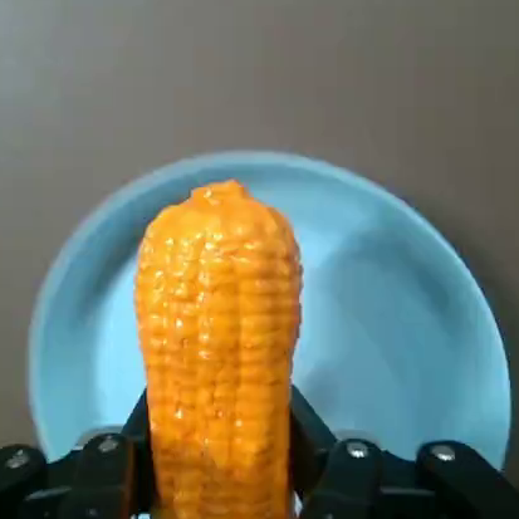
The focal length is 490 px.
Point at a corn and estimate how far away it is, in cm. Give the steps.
Location: (216, 329)
Endpoints: (143, 355), (293, 355)
Apparent size = 293 - 143 = 150 px
Actual size ≈ 3.7 cm
Distance = focal length × actual size / apparent size = 490 × 3.7 / 150 = 12.1 cm
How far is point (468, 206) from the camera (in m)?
0.18
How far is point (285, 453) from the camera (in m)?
0.12
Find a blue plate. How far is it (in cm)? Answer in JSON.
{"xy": [412, 339], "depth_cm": 18.9}
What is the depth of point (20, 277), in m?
0.22
